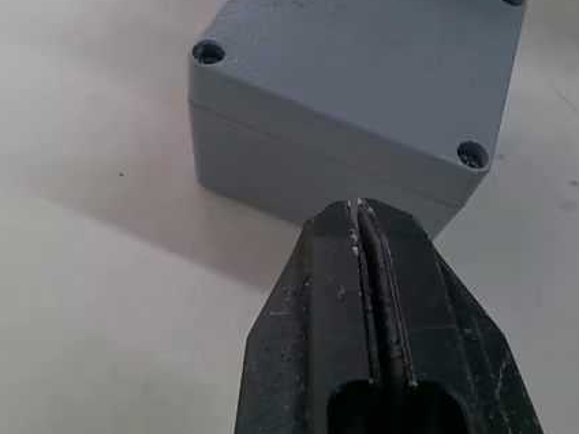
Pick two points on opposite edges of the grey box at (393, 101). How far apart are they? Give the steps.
Real size ≈ 7.7 cm
Opposite edges: (204, 33), (497, 139)
Size in pixels = √((497 - 204)² + (139 - 33)²) = 312 px
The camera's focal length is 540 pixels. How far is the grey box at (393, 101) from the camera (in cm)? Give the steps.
Distance = focal length × real size / size in pixels = 540 × 7.7 / 312 = 13.3 cm
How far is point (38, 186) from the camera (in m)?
0.167
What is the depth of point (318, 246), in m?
0.075
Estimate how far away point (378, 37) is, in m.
0.143
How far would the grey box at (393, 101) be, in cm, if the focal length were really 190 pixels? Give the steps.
Distance = focal length × real size / size in pixels = 190 × 7.7 / 312 = 4.7 cm
